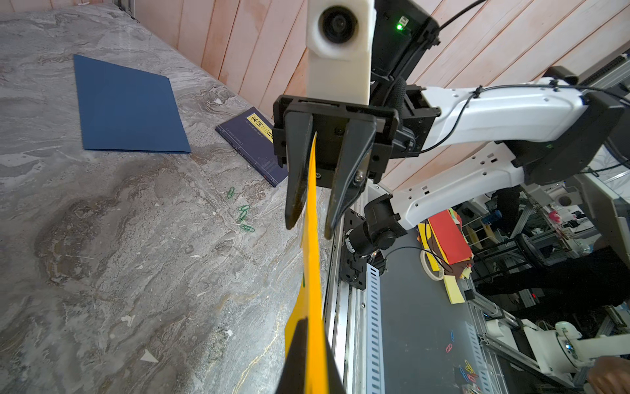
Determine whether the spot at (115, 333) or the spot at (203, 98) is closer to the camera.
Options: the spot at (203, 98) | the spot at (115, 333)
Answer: the spot at (115, 333)
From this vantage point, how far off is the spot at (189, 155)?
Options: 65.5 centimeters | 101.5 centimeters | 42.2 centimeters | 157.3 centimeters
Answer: 42.2 centimeters
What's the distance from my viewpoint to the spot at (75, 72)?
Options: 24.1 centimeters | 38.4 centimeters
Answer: 38.4 centimeters
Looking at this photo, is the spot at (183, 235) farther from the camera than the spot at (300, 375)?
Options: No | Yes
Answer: Yes
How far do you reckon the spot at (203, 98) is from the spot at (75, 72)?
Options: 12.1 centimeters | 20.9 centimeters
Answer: 20.9 centimeters
